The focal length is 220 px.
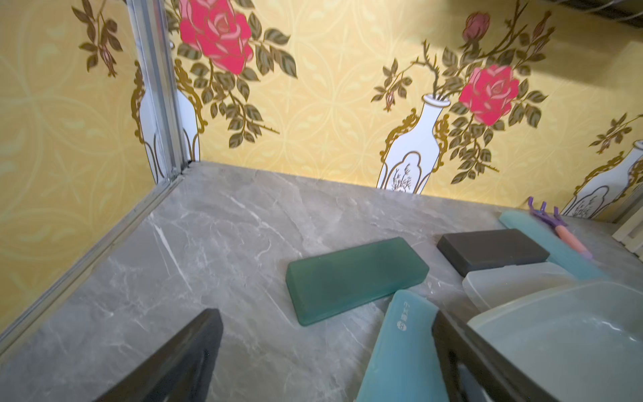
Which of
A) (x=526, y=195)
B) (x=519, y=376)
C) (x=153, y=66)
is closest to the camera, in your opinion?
(x=519, y=376)

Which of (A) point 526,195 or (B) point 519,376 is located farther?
(A) point 526,195

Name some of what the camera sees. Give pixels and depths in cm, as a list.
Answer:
- storage box [556, 324]: 29.8 cm

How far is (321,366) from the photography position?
22.2 centimetres

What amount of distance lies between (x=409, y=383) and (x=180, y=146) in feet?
1.762

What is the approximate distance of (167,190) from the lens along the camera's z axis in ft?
1.329

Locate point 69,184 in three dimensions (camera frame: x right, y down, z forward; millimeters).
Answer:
(-325, -13, 287)

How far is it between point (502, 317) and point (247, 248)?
0.315m

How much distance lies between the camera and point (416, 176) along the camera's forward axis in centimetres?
56.7

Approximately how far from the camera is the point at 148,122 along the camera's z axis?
41.3 centimetres

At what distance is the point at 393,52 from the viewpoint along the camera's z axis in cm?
43.0

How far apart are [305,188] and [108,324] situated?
0.343 m

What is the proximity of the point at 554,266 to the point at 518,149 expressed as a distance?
27.7cm

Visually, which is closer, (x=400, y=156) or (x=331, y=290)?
(x=331, y=290)

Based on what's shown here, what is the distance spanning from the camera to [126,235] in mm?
305

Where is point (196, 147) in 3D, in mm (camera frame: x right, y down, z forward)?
(-282, -100, 502)

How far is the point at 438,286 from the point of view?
331mm

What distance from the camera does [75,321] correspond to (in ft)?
0.716
